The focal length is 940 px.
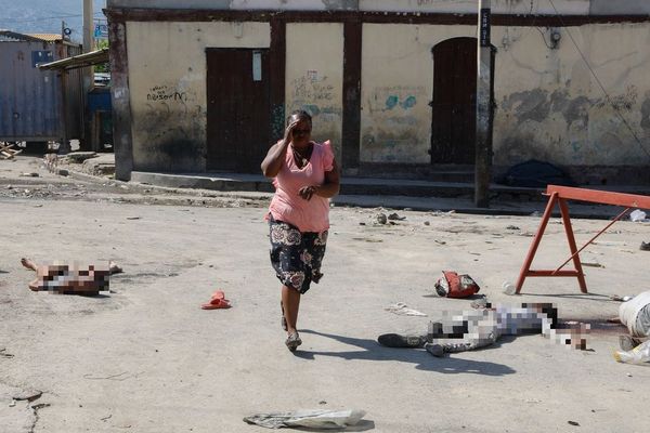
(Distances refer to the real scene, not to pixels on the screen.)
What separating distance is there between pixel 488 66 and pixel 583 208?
3.19m

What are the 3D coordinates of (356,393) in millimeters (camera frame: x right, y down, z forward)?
(185, 1024, 5406)

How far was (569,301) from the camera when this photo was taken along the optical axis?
820cm

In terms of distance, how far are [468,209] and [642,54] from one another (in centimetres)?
527

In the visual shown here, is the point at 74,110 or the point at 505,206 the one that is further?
the point at 74,110

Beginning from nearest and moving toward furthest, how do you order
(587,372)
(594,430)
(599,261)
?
(594,430)
(587,372)
(599,261)

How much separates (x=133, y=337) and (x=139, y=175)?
12.5m

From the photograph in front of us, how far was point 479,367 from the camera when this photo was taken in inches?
238

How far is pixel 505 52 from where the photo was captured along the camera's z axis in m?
18.2

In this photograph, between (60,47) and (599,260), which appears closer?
(599,260)

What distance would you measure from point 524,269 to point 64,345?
13.8 feet

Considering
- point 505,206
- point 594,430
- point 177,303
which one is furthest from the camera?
point 505,206

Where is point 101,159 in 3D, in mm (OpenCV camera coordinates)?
(-5401, -1373, 22578)

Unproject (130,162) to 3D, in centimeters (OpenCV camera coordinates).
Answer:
(-393, -109, 1892)

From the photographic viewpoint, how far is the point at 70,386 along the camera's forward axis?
17.3ft

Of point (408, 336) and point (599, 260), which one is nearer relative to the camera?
point (408, 336)

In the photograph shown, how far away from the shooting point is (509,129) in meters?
18.4

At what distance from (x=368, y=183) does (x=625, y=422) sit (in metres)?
12.6

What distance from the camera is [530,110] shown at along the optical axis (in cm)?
1836

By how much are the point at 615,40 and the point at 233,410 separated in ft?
49.4

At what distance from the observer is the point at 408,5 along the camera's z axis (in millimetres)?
17984

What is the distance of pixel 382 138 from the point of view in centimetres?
1845

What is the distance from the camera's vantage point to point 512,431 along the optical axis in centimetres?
484
